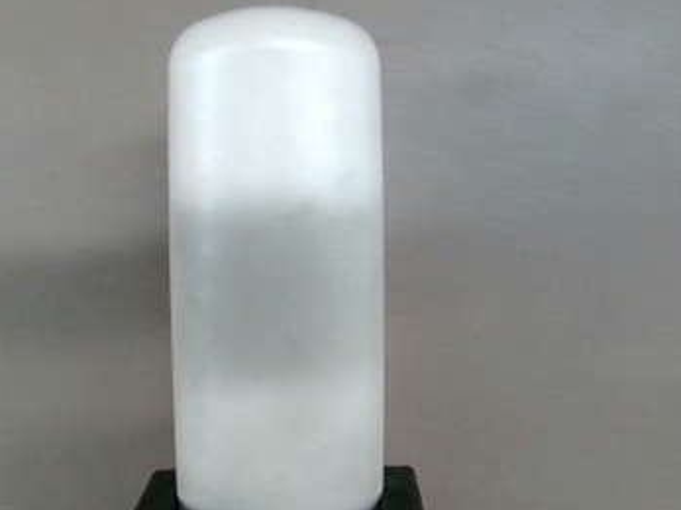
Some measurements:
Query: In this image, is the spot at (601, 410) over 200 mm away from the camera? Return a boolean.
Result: true
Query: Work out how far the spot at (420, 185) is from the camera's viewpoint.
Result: 238 mm
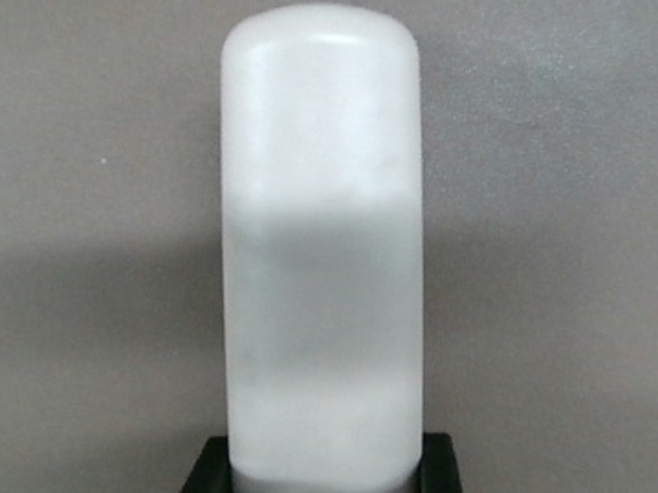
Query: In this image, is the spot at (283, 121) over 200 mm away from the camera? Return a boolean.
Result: false
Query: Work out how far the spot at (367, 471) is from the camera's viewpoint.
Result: 138 mm
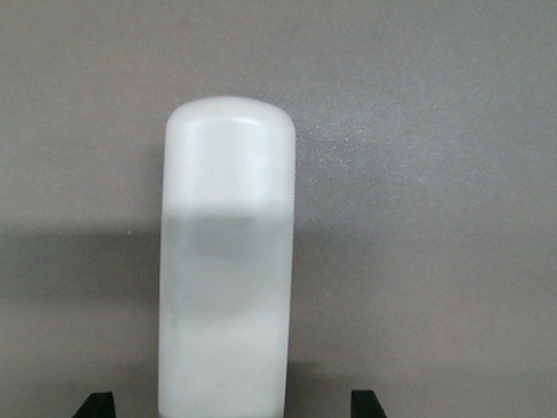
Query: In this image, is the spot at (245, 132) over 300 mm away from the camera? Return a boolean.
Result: false
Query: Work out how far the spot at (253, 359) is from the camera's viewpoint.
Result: 129 mm
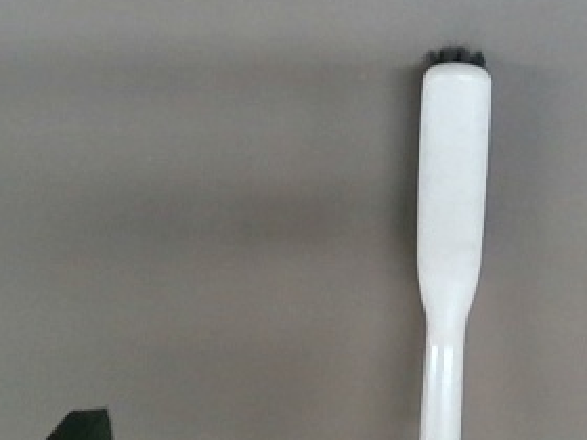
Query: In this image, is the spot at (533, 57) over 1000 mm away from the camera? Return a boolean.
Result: false
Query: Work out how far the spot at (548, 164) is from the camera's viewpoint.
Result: 489 mm
